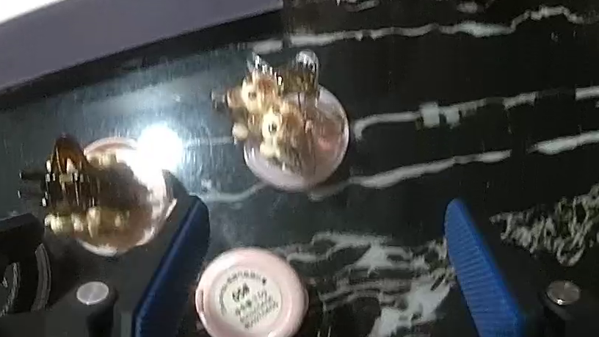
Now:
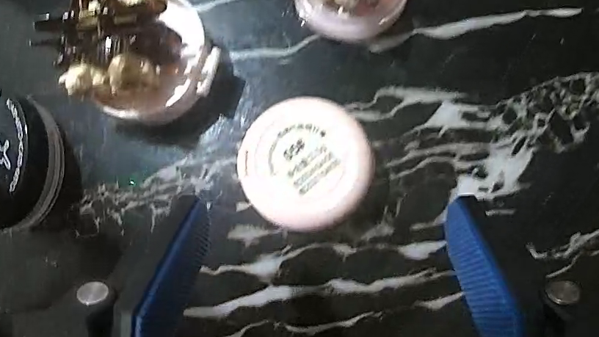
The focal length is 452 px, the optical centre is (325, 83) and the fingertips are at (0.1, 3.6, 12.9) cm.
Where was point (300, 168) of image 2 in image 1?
[246, 308]
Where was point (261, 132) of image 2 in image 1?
[214, 277]
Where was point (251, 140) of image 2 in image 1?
[206, 282]
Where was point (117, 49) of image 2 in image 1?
[93, 202]
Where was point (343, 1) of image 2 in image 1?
[285, 161]
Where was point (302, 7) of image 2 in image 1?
[250, 161]
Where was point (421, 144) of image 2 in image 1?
[351, 281]
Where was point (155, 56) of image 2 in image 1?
[126, 206]
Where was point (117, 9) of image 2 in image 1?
[91, 175]
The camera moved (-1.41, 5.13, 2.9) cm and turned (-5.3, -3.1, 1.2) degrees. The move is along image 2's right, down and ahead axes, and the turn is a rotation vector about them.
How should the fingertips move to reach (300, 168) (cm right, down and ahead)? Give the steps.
Match in image 1: (246, 308)
Lens distortion: too large to triangulate
Estimated depth ≈ 15.9 cm
Right of the camera = (x - centre x) * depth / focal length = (300 - 325) * 15.9 / 452 = -0.9 cm
Down from the camera = (y - centre y) * depth / focal length = (168 - 83) * 15.9 / 452 = 3.0 cm
Offset = (right, down, depth) - fingertips = (-0.9, 3.0, 15.9) - (0.1, 3.6, 12.9) = (-1.0, -0.6, 3.0) cm
Between the fingers? no
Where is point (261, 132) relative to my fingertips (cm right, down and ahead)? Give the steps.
Match in image 1: (214, 277)
Lens distortion: too large to triangulate
Estimated depth ≈ 16.4 cm
Right of the camera = (x - centre x) * depth / focal length = (261 - 325) * 16.4 / 452 = -2.3 cm
Down from the camera = (y - centre y) * depth / focal length = (132 - 83) * 16.4 / 452 = 1.8 cm
Offset = (right, down, depth) - fingertips = (-2.3, 1.8, 16.4) - (0.1, 3.6, 12.9) = (-2.4, -1.8, 3.5) cm
Between the fingers? no
